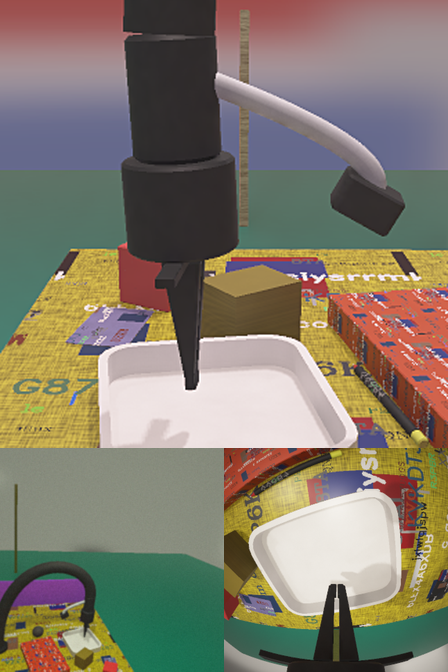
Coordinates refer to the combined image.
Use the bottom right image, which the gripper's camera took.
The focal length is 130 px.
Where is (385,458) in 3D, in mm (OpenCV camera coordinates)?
(56, -115, 104)

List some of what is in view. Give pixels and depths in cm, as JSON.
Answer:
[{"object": "card", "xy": [257, 605], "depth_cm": 22.8}, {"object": "pen", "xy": [297, 470], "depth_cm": 10.9}, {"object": "tray", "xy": [332, 552], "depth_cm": 16.1}, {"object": "block", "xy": [231, 562], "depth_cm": 12.0}]

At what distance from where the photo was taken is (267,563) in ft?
0.530

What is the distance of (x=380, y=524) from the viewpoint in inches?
5.59

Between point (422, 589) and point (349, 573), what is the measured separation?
153 mm

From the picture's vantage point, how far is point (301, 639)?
5.628 ft

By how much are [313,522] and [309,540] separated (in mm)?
24

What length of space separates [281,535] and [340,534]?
2.95 inches

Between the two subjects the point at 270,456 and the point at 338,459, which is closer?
the point at 270,456

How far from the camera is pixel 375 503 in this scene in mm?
130

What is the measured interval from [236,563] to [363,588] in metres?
0.185

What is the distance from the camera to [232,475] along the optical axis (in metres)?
0.087

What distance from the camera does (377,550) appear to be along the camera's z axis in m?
0.159

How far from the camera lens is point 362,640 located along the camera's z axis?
5.542 feet

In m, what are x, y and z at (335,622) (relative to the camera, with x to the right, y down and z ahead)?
(-0.002, 0.130, 0.244)

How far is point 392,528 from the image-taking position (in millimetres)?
125
